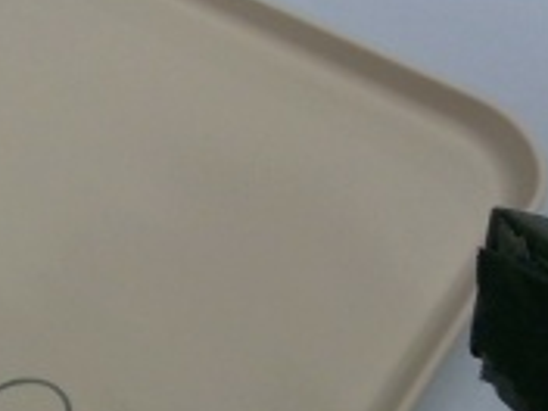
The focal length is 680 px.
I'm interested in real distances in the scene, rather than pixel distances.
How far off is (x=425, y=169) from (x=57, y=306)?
0.409ft

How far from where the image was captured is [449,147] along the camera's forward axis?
0.778ft

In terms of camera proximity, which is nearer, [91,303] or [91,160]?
[91,303]

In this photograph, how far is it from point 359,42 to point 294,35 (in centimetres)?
2.4

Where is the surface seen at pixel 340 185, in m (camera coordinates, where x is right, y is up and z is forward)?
(0.020, 0.006, 0.224)

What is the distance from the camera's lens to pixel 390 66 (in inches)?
9.80

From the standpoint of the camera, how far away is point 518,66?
0.271 meters

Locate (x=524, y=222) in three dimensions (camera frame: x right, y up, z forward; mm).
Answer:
(32, -2, 96)

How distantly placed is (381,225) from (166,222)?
6.6 centimetres

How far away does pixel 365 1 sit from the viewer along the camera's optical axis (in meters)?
0.291

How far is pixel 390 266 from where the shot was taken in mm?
206

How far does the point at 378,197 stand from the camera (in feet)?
0.728

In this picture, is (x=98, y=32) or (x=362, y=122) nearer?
(x=362, y=122)

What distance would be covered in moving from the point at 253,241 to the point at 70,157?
69 millimetres

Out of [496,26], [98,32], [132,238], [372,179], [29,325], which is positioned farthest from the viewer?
[496,26]

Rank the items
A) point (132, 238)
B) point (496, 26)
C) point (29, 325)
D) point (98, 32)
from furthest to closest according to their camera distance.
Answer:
point (496, 26) > point (98, 32) > point (132, 238) > point (29, 325)

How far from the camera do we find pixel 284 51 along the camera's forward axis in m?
0.261

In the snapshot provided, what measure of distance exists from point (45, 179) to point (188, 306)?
6.7 centimetres

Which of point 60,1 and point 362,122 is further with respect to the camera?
point 60,1

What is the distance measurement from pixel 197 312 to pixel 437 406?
0.066 metres

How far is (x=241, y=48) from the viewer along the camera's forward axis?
0.261 metres

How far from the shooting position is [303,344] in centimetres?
18.8

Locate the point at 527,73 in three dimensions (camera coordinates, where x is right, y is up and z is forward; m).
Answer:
(0.092, 0.049, 0.270)
